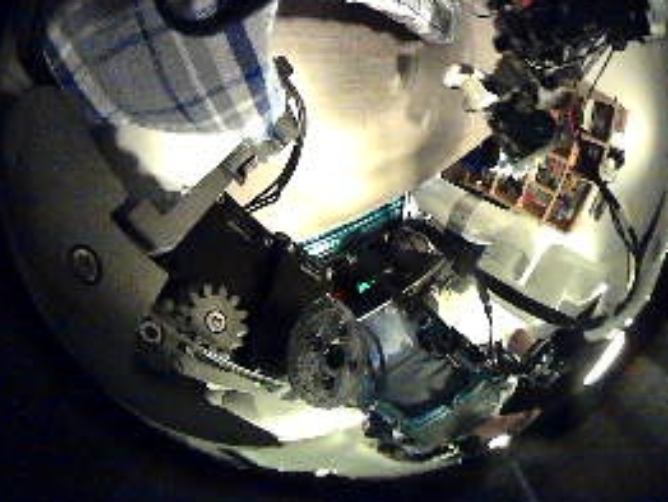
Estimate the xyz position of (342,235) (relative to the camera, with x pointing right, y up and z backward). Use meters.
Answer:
(0.020, 0.034, -0.461)

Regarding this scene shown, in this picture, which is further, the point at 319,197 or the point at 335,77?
the point at 319,197

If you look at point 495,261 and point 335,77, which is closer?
point 335,77

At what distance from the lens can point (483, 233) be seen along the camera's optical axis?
0.356 meters

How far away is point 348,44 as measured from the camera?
106mm

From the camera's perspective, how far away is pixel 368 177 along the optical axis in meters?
0.249

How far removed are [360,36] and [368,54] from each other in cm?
2.2

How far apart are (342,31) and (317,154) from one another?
0.439 feet

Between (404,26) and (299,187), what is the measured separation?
0.233 m

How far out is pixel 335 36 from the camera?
9.7 centimetres

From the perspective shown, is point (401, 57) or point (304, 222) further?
point (304, 222)

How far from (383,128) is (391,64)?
82 millimetres

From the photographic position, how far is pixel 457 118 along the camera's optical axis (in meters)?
0.254

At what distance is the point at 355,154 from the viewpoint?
0.212 metres

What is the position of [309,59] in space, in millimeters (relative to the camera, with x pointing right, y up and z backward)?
(-25, 159, -109)

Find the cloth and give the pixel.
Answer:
(149, 42)

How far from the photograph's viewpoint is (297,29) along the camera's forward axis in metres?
0.083

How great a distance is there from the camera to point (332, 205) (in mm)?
257
